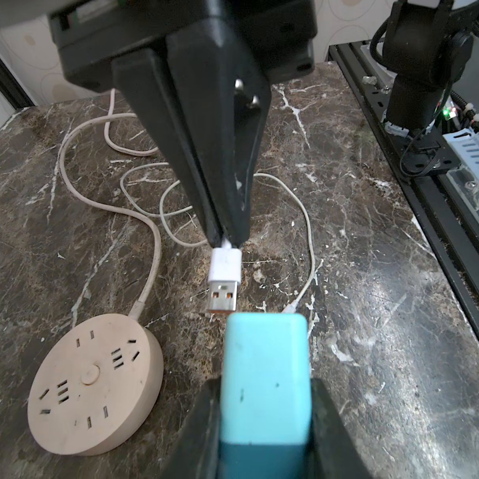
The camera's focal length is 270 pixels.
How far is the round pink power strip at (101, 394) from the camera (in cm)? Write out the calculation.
True span ≈ 10.4 cm
Opposite edges: (52, 348), (137, 428)
Apparent span = √((137 − 52)² + (428 − 348)²) = 117 px
Depth = focal length × true span ÷ apparent span = 270 × 10.4 ÷ 117 = 24.0 cm
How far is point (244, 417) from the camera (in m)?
0.074
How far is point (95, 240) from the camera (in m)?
0.347
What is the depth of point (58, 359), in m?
0.234
